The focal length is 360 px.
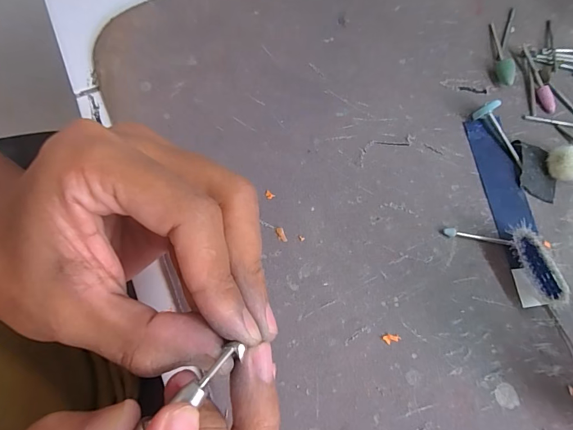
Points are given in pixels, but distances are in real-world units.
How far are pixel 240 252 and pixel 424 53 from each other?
177 millimetres

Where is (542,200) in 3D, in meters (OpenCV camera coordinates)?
(0.138, -0.008, 0.193)

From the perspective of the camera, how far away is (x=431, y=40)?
21.9cm

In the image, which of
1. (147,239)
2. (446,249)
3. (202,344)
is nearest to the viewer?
(202,344)

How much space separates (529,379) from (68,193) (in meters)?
0.208

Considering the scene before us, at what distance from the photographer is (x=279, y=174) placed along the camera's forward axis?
0.632ft

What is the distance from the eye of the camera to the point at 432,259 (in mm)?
183

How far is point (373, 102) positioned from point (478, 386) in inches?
6.09

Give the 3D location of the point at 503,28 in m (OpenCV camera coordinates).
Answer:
(0.135, -0.116, 0.222)

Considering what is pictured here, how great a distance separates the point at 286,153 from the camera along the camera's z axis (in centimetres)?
19.5

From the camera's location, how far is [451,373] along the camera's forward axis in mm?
169

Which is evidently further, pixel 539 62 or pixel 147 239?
pixel 539 62

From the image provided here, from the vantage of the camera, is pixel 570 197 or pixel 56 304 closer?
pixel 56 304

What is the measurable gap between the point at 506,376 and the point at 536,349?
2.0 centimetres

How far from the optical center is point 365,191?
192 mm

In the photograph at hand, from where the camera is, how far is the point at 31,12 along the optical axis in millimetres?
442

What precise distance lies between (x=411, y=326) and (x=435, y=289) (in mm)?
23

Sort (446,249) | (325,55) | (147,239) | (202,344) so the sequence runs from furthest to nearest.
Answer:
(325,55) > (446,249) > (147,239) > (202,344)

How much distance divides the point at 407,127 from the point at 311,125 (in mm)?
54

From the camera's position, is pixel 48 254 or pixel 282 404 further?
pixel 282 404

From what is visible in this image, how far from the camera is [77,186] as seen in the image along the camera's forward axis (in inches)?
4.19

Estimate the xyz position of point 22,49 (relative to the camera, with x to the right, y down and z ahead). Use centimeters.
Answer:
(-34.6, -21.8, 47.1)

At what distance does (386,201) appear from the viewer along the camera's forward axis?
7.48 inches
